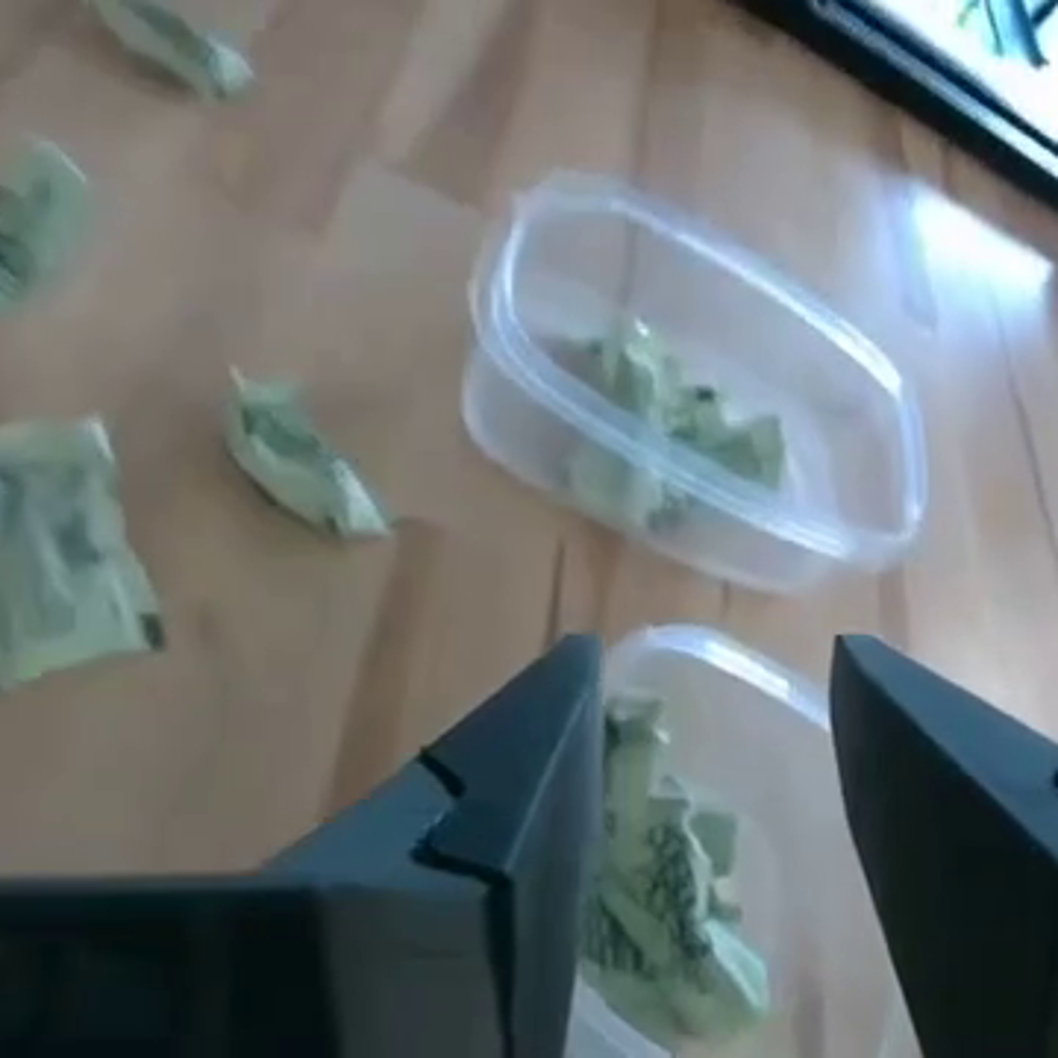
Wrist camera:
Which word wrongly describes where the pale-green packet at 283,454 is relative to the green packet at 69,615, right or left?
left
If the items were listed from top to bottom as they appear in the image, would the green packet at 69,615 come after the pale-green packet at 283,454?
yes
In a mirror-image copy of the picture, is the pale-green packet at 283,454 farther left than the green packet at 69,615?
yes
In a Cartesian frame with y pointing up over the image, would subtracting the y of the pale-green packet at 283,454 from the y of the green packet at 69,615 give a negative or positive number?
negative
